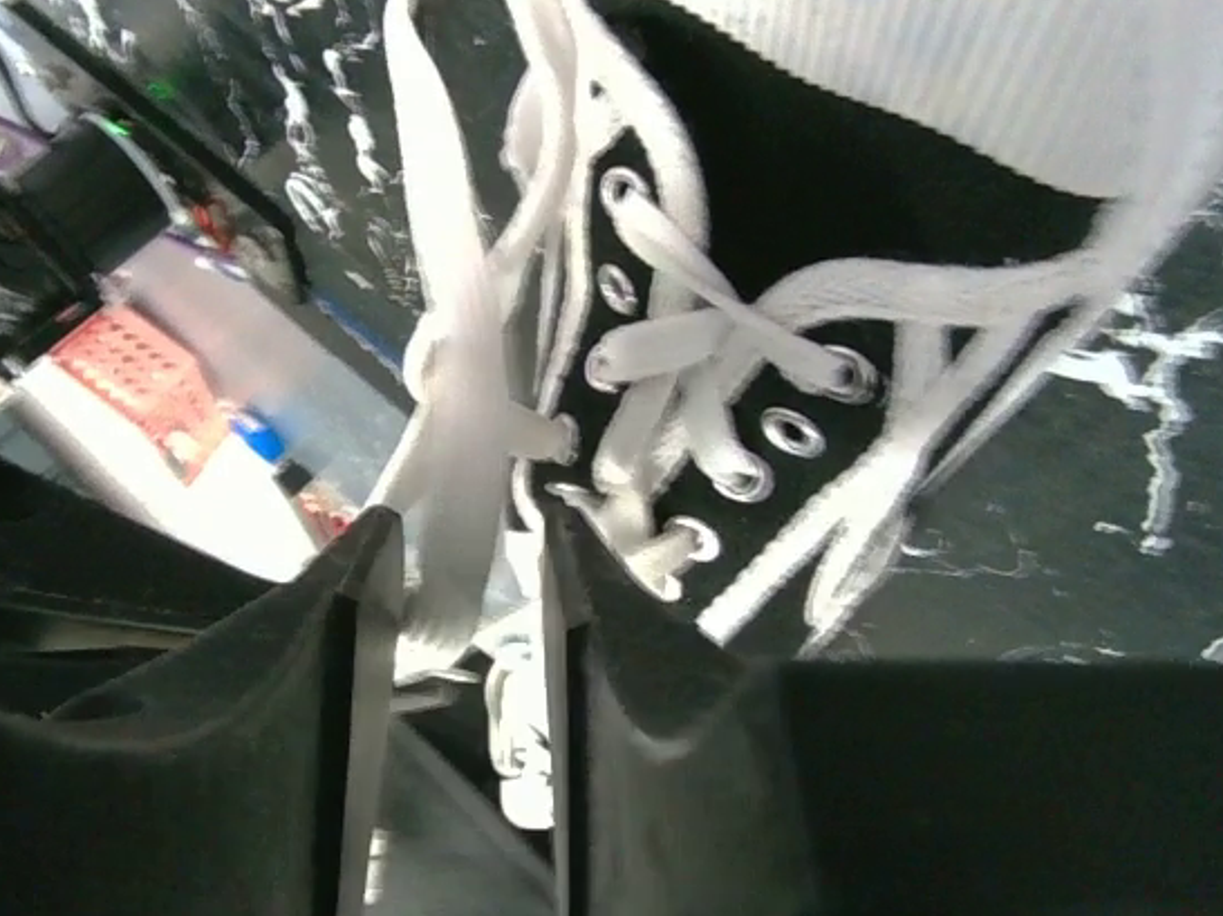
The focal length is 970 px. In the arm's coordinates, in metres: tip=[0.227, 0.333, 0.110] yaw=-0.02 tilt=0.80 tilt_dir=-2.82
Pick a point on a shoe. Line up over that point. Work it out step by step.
Shoe: pixel (910, 77)
Going straight down, the gripper lands at: (473, 520)
Offset right in the image: about 0.018 m
Offset up in the image: about 0.068 m
Image right, in the arm's axes = (cos(yaw), sin(yaw)) = (cos(-0.02), sin(-0.02)) = (1.000, -0.020)
Image up, in the arm's axes = (-sin(yaw), cos(yaw)) = (0.020, 1.000)
Move = offset right * image right + offset up * image up = 0.018 * (1.000, -0.020) + 0.068 * (0.020, 1.000) = (0.019, 0.068) m
New position = tip + move = (0.227, 0.333) + (0.019, 0.068) = (0.246, 0.401) m
Length of the move = sqrt(0.019^2 + 0.068^2) = 0.071 m
Already lined up (within 0.02 m)? 0.071 >= 0.02, so no
